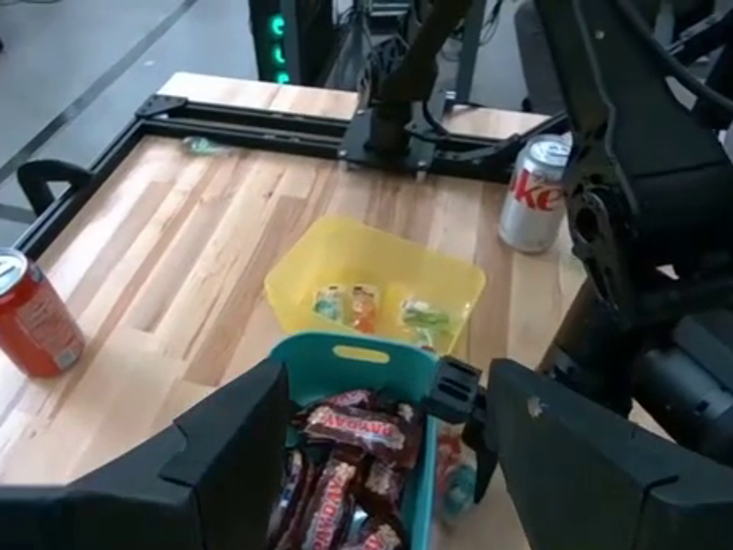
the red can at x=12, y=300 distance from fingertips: 42.5 cm
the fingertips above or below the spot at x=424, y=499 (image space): above
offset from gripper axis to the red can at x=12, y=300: 28.5 cm left, 9.4 cm down
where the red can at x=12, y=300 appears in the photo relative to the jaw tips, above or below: above
